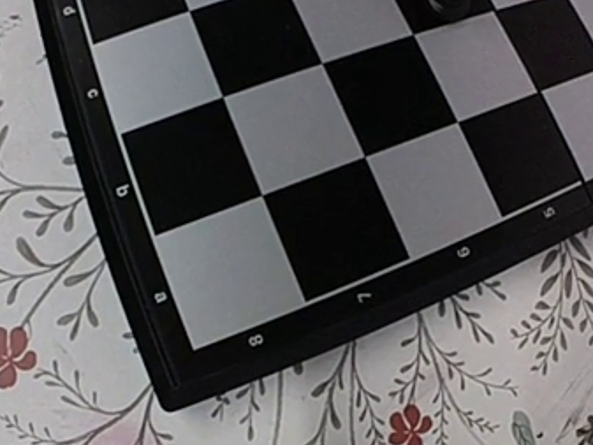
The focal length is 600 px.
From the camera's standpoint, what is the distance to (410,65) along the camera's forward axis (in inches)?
7.00

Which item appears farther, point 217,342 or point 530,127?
point 530,127

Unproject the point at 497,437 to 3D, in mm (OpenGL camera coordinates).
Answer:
(62, -68, -173)

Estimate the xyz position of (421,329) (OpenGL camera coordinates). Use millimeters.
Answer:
(38, -33, -178)

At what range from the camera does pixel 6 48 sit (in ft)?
0.61

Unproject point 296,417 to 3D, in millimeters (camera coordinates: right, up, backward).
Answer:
(0, -57, -170)

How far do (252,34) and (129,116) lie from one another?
45 millimetres

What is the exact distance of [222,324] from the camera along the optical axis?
0.16 m

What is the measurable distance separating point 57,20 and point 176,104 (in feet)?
0.17

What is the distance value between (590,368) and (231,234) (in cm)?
12.5

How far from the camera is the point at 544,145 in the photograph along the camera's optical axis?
177 mm

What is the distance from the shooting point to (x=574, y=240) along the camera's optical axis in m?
0.19

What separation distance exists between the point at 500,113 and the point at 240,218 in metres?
0.09

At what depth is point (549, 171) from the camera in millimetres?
175

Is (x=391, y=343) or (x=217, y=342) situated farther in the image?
(x=391, y=343)

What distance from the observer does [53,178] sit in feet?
0.59

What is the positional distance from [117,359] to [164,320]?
0.085 feet

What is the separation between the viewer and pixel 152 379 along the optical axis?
155mm

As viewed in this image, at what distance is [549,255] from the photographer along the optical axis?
0.19m

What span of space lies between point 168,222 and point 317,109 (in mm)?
54
